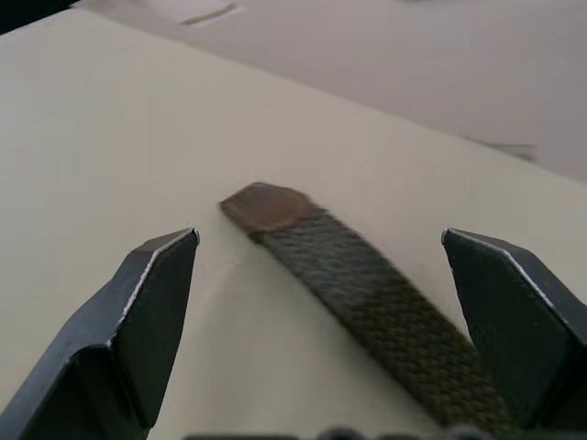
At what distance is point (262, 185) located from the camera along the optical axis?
0.175 m

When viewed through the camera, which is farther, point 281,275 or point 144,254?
point 281,275

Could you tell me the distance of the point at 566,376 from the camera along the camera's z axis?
0.059 m

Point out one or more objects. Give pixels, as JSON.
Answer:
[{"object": "braided belt", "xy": [367, 293]}]

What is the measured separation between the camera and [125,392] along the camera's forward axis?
6.1 centimetres

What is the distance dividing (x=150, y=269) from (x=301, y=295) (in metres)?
0.074

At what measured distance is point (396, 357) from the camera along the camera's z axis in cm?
11.7

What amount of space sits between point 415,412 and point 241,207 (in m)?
0.103

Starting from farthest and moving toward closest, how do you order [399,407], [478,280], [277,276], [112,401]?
[277,276]
[399,407]
[478,280]
[112,401]

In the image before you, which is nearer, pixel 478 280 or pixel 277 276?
pixel 478 280

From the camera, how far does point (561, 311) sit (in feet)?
0.198

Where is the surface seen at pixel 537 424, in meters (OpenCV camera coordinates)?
(0.044, 0.037, 0.064)

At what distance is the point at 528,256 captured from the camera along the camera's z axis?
2.94 inches

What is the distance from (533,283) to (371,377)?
0.067m

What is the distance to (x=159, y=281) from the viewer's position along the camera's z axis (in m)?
0.072

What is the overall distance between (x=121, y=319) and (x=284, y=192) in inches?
4.59

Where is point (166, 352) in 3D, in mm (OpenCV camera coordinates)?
(-26, 28, 75)

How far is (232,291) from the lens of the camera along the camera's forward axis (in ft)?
0.441
